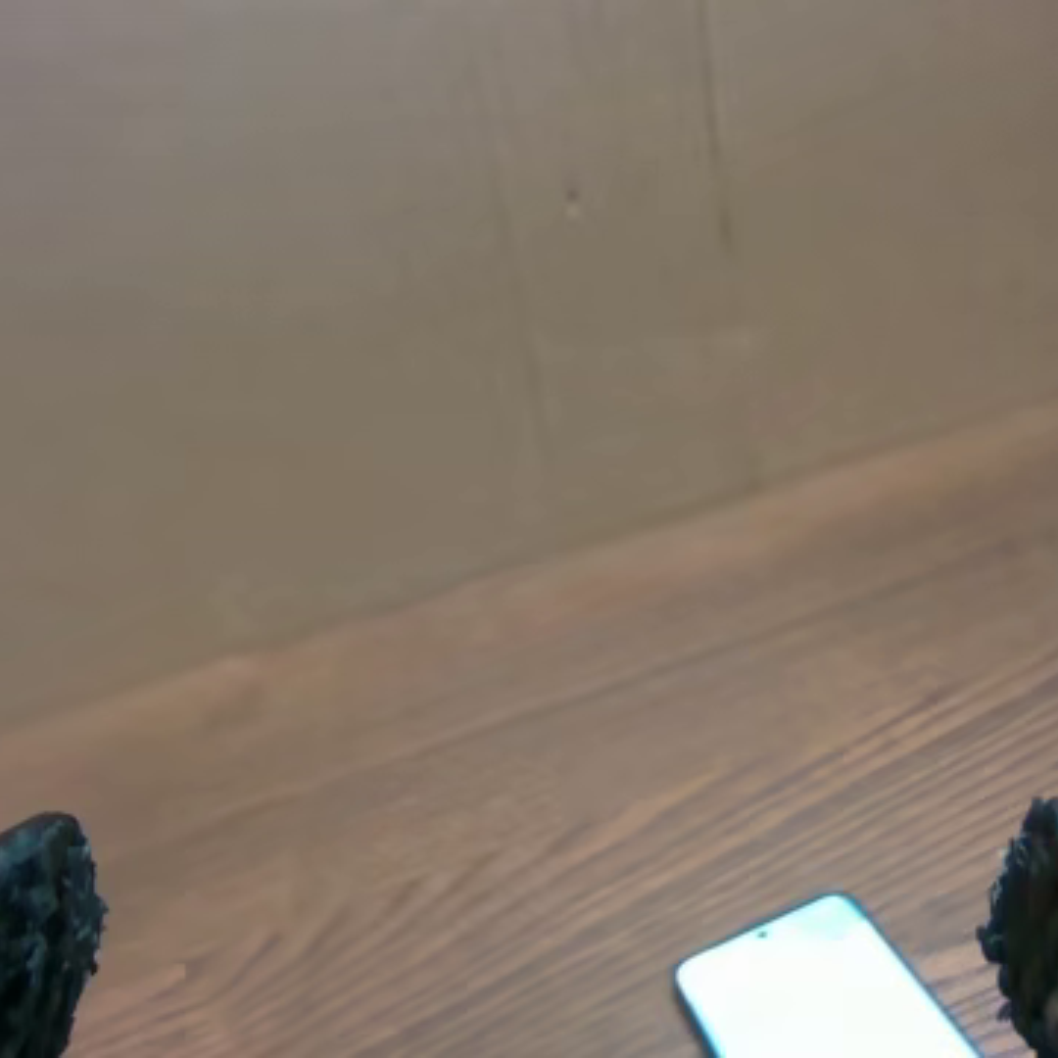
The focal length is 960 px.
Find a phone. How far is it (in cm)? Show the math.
Position in the image: (806, 988)
Endpoints: (677, 975), (915, 975)
Size in pixels = 915 - 677 = 238 px
Real size ≈ 8.2 cm
Distance = focal length × real size / size in pixels = 960 × 8.2 / 238 = 33.1 cm
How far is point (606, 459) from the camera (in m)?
0.657
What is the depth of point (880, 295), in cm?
66.9
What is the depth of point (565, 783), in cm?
46.0
